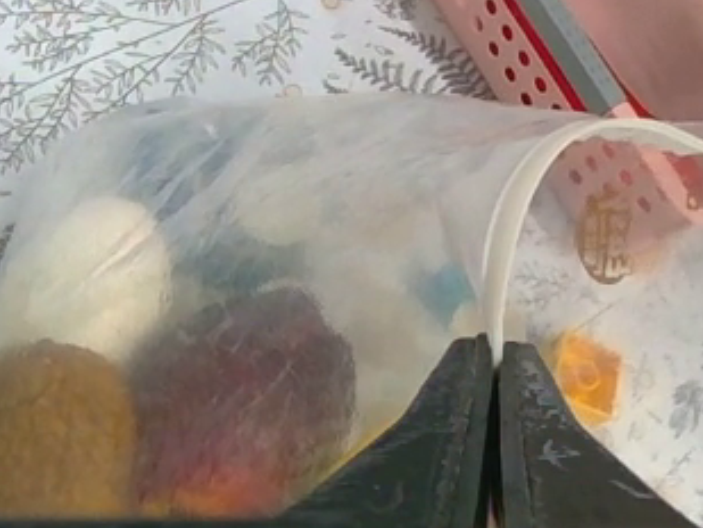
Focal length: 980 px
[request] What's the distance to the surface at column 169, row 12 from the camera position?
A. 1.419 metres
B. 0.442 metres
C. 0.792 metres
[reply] B.
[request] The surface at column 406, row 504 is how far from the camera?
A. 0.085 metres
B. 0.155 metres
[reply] A.
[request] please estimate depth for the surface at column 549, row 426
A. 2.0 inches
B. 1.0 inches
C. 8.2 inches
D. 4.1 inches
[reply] D.
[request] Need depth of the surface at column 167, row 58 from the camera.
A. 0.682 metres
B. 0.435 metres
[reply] B.
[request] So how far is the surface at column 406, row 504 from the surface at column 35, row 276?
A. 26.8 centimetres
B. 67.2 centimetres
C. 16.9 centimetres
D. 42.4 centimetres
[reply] A.
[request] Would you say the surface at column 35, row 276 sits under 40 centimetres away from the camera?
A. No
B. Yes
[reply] B.
